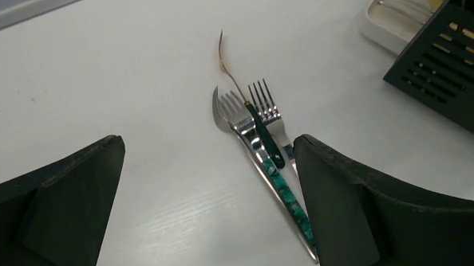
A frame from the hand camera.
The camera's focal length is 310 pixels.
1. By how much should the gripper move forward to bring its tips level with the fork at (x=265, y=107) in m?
0.156 metres
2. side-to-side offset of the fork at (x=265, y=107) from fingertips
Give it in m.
right by 0.060 metres
